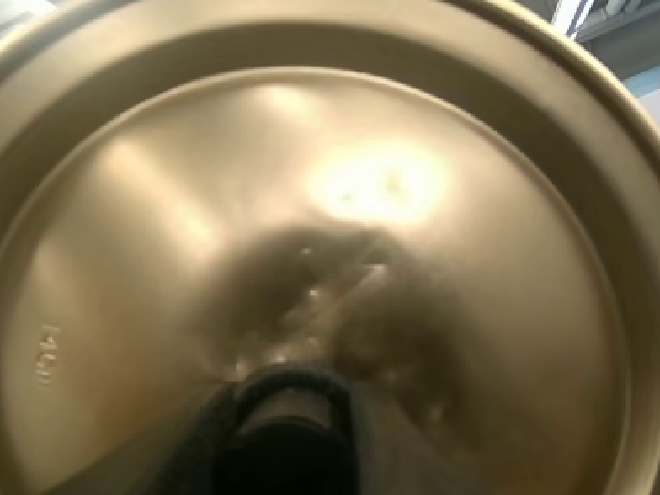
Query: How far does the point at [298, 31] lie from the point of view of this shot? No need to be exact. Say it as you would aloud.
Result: Fifteen centimetres.
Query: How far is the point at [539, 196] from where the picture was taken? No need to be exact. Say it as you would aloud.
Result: Fifteen centimetres.
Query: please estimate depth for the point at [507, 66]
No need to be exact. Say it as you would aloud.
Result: Fourteen centimetres.
